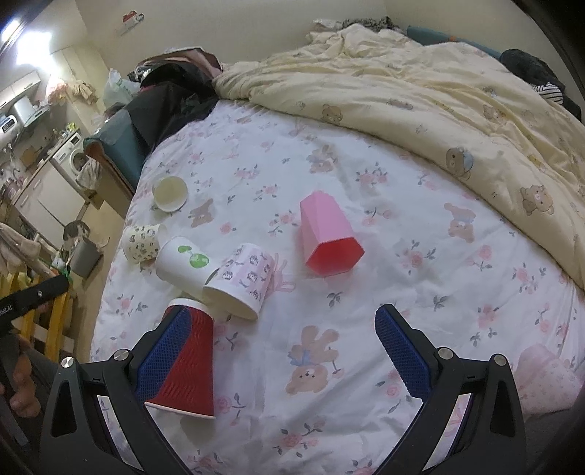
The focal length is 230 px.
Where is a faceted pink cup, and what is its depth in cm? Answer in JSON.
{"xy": [329, 234], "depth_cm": 22.7}
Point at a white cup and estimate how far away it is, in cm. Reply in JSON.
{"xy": [182, 263], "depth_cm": 25.1}
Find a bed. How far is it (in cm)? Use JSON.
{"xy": [421, 219], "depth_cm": 26.1}
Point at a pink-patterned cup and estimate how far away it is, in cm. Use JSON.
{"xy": [243, 283], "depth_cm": 22.4}
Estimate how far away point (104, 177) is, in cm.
65.5
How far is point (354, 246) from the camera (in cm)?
23.1
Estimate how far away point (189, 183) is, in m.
0.45
